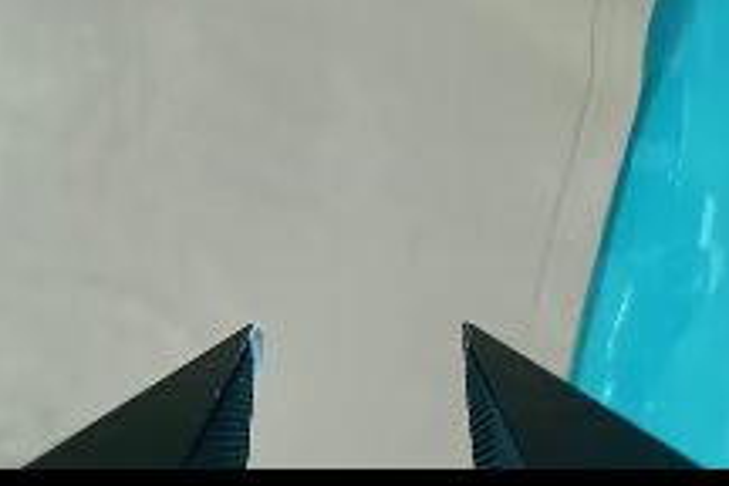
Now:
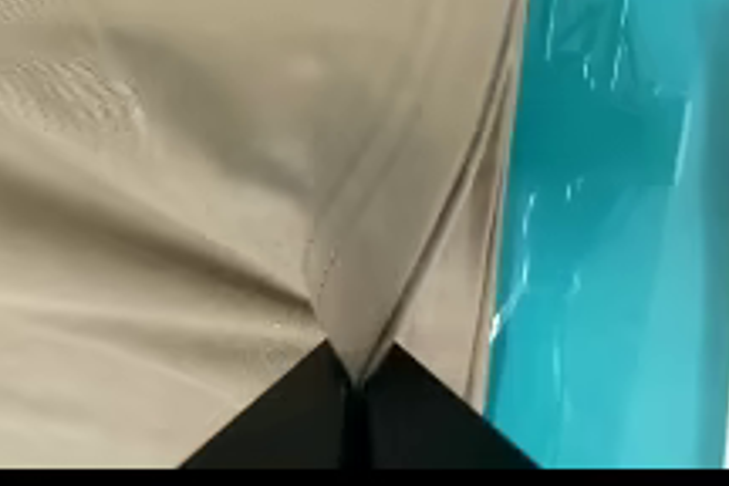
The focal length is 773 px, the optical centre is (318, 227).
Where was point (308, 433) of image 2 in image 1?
on the gripper
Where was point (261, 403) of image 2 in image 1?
on the gripper
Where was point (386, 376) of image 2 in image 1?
on the gripper
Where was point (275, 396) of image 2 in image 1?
on the gripper
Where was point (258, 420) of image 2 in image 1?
on the gripper
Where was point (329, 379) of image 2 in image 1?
on the gripper
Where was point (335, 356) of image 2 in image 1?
on the gripper
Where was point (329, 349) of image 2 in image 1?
on the gripper
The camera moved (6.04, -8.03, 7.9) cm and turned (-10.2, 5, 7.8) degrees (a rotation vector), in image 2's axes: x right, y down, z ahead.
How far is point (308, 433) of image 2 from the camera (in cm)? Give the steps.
Same point in image 1: it moves with the camera, so can't triangulate
Estimated depth ≈ 11.4 cm
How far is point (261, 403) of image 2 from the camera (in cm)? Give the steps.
Same point in image 1: it moves with the camera, so can't triangulate
Estimated depth ≈ 12.5 cm
